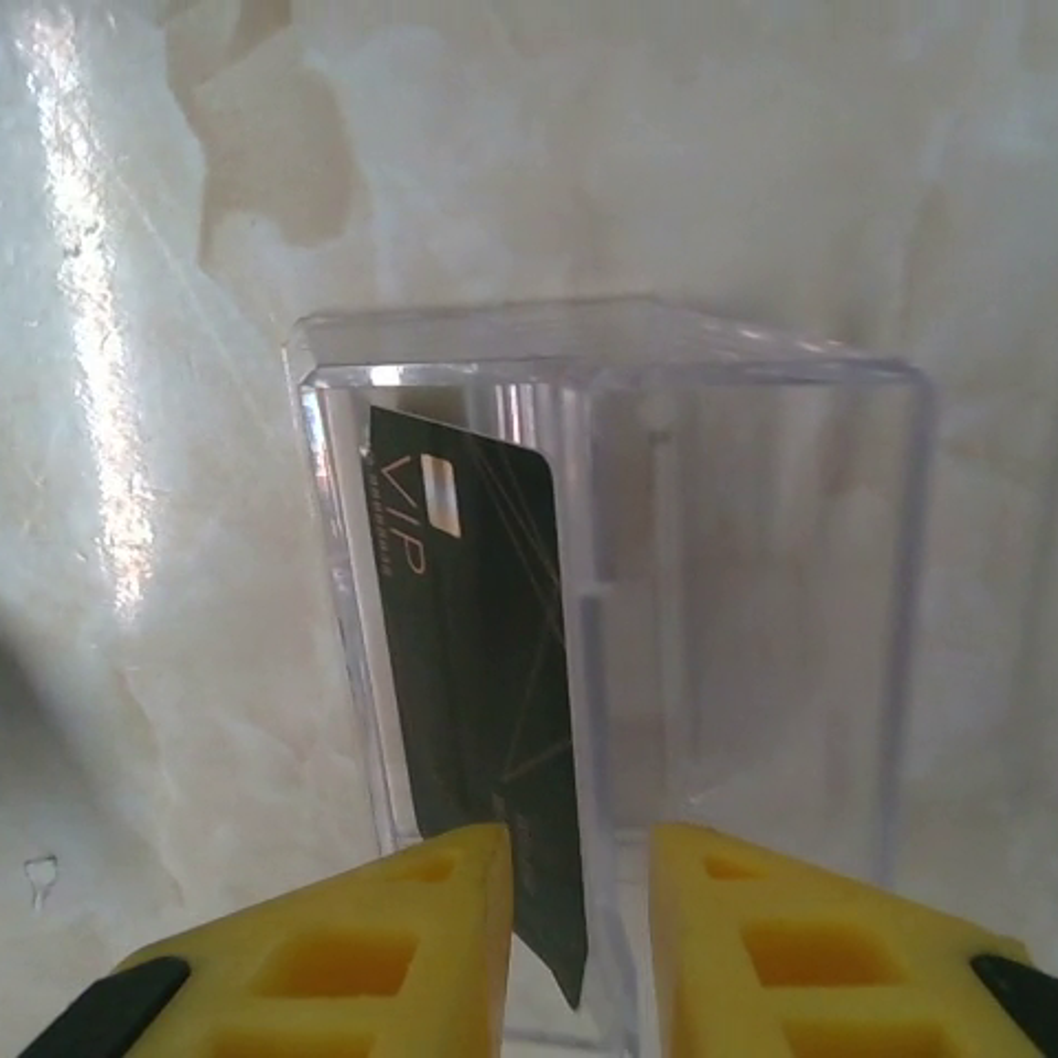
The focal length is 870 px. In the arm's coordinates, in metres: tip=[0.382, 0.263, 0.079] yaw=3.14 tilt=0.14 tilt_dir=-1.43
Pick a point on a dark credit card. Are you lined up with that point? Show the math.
Dark credit card: at (477, 662)
Going straight down, the gripper lands at: (583, 755)
Offset right in the picture ~ -0.016 m
Offset up in the picture ~ 0.007 m
Picture right, in the arm's axes = (cos(yaw), sin(yaw)) = (cos(3.14), sin(3.14)) = (-1.000, 0.002)
Picture up, in the arm's axes = (-sin(yaw), cos(yaw)) = (-0.002, -1.000)
Move = offset right * picture right + offset up * picture up = -0.016 * (-1.000, 0.002) + 0.007 * (-0.002, -1.000) = (0.016, -0.007) m
New position = tip + move = (0.382, 0.263) + (0.016, -0.007) = (0.398, 0.256) m
Distance to move = sqrt(0.016**2 + (-0.007)**2) = 0.017 m
Lined up (within 0.02 m)? 0.017 < 0.02, so yes
